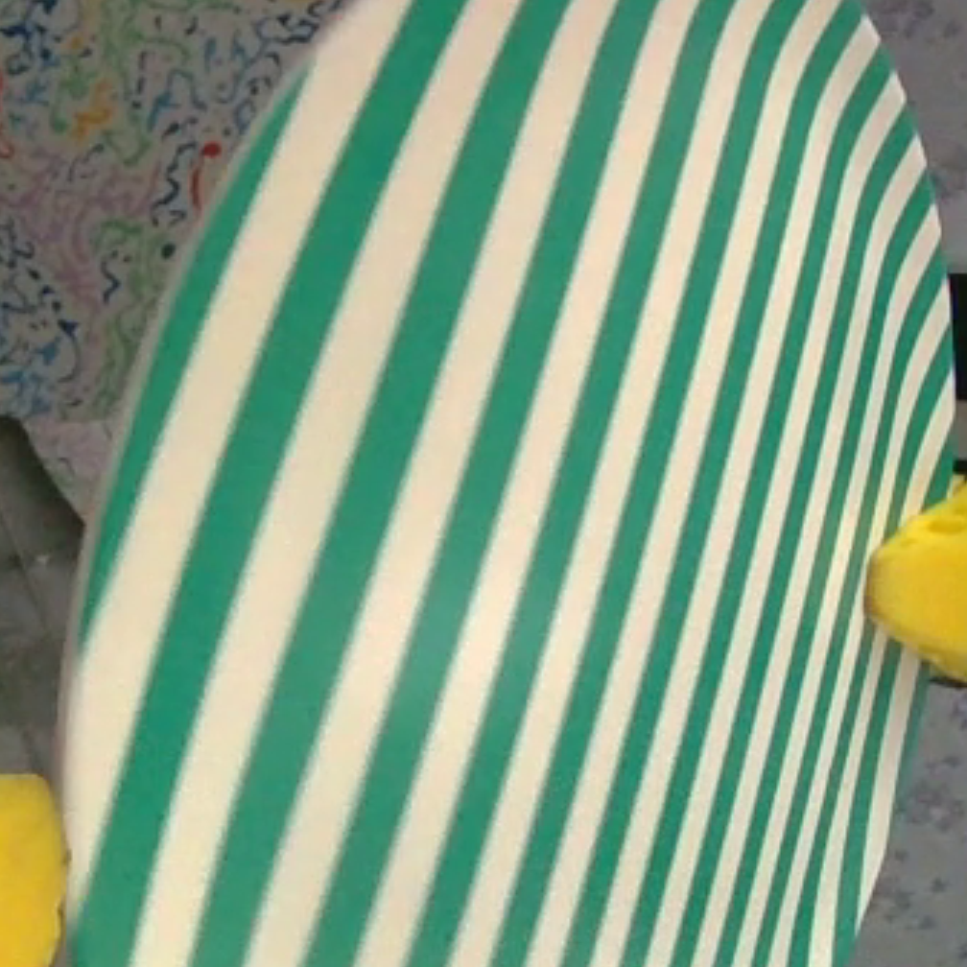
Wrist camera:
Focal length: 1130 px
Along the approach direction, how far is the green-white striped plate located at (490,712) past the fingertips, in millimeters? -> 53 millimeters
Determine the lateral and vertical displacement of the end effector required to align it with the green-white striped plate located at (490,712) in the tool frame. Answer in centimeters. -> 1.8 centimeters left and 3.2 centimeters down
